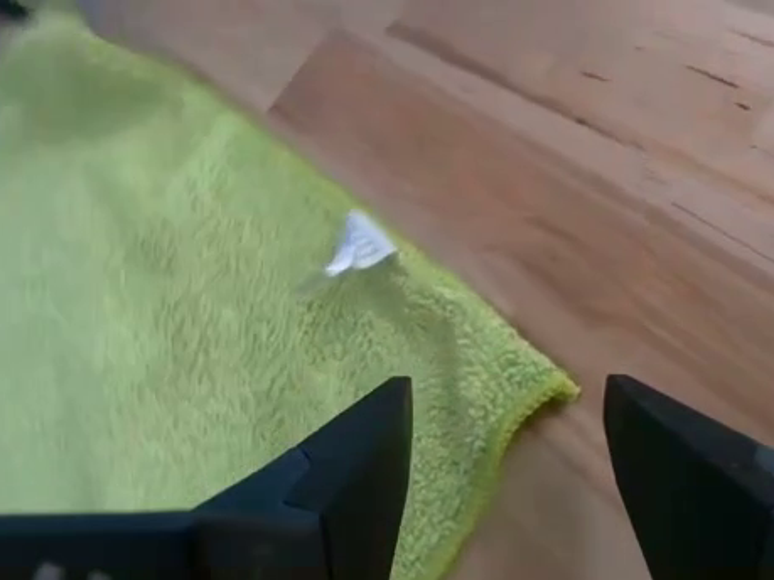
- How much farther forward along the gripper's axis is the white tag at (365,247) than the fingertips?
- Roughly 2.4 inches ahead of the tips.
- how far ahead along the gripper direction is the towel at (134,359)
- Roughly 2.7 inches.
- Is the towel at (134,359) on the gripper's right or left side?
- Pretty sure it's left.
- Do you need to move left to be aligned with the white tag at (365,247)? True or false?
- true
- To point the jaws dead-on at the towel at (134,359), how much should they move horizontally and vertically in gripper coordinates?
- Go 4.7 inches left and 1.0 inches down.
